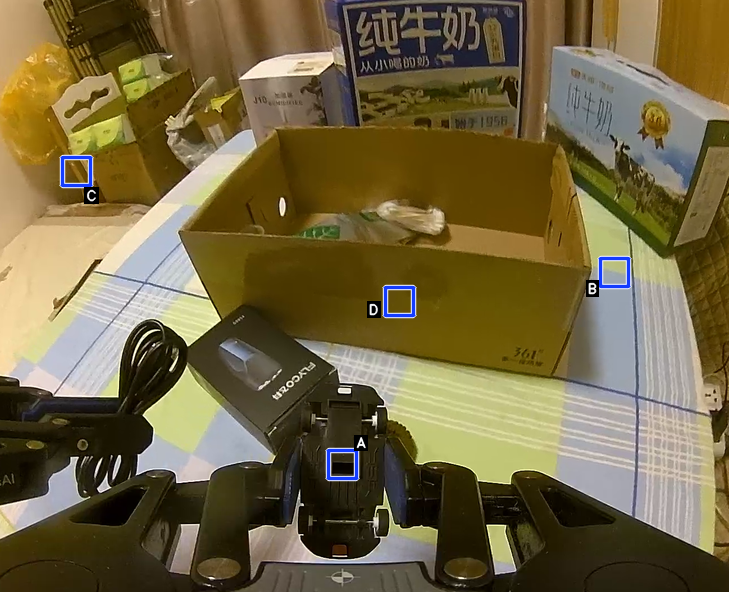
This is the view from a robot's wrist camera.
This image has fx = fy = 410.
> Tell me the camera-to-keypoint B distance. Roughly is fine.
Estimated at 17 inches.
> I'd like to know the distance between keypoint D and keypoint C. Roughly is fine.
Approximately 59 inches.
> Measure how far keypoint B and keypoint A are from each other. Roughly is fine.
Best guess: 18 inches.
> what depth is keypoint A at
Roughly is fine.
The depth is 5 inches.
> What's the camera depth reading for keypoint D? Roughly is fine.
The depth is 13 inches.
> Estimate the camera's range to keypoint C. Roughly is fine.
Approximately 49 inches.
